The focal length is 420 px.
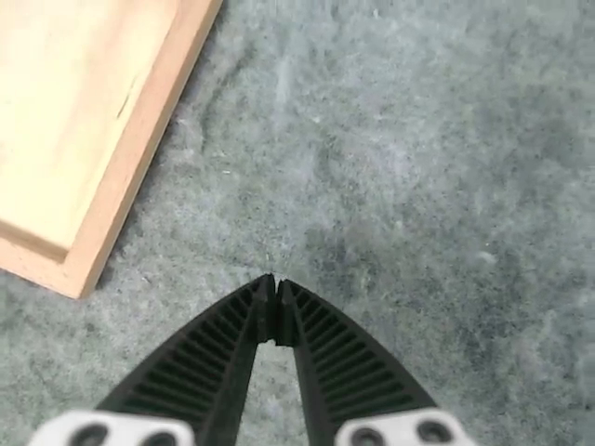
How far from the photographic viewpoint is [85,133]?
154 millimetres

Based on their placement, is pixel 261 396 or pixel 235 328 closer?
pixel 235 328

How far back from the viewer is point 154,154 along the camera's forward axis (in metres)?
0.157

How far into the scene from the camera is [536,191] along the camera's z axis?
6.17 inches

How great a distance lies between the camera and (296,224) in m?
0.156

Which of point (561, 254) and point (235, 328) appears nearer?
point (235, 328)

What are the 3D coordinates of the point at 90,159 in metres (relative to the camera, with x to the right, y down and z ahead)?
(-0.079, -0.023, 0.154)

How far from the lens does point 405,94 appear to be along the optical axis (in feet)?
0.515

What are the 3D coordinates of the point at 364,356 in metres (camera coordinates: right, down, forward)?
(0.013, 0.030, 0.095)

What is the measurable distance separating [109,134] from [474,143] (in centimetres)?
13.5

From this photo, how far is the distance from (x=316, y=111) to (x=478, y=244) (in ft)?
0.258

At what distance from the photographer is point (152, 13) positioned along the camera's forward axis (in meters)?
0.155

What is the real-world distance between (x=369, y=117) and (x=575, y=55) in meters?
0.081

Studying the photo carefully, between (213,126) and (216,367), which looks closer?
(216,367)

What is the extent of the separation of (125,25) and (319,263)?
11.3cm

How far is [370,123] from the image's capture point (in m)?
0.157

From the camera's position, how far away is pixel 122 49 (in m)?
0.155

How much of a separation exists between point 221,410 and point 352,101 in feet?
0.381

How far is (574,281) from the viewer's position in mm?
156

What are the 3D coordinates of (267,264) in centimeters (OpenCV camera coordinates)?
(-1.4, 1.5, 15.6)

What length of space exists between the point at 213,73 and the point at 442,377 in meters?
0.141
